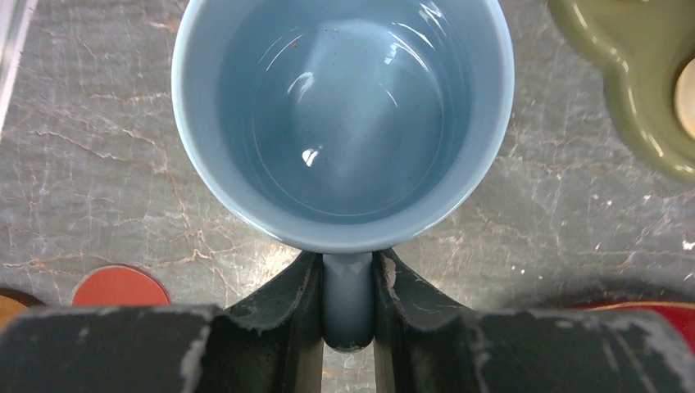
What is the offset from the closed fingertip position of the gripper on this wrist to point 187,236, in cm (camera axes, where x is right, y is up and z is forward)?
(-12.1, -1.0, 11.2)

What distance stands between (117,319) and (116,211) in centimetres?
27.4

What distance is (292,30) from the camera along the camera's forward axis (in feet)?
0.402

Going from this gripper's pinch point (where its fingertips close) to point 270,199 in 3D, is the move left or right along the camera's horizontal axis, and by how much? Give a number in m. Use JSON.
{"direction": "left", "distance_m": 0.023}

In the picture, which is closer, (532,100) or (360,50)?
(360,50)

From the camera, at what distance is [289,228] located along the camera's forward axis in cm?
9.8

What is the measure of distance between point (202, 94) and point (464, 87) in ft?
0.256

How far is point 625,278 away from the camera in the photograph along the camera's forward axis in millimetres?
254

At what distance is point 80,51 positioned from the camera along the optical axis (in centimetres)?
25.2

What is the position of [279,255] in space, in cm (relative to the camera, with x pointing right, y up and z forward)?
(-5.4, -4.3, 26.1)

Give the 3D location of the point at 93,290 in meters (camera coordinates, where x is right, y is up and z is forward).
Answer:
(-0.198, -0.071, 0.267)

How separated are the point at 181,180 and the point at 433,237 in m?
0.188

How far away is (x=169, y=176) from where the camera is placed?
0.258 metres

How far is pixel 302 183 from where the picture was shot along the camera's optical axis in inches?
5.29

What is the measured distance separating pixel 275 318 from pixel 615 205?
0.890 feet

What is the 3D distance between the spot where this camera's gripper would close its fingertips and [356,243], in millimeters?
53

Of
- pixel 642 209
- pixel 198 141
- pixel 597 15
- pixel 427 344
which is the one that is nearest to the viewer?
pixel 427 344

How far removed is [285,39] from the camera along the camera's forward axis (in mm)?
123

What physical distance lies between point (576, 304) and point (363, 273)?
0.222 m

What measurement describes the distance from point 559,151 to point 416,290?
21.2 cm

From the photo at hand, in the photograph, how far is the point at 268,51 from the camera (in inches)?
4.76

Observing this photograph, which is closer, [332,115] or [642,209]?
[332,115]

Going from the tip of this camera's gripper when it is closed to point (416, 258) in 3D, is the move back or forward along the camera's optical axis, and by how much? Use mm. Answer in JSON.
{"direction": "forward", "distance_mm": 108}

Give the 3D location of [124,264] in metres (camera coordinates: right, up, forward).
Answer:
(-0.172, -0.050, 0.265)

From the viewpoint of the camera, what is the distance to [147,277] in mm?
266

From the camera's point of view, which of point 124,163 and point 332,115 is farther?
point 124,163

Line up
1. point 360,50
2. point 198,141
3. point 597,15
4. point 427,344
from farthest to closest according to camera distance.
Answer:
point 597,15 → point 360,50 → point 198,141 → point 427,344
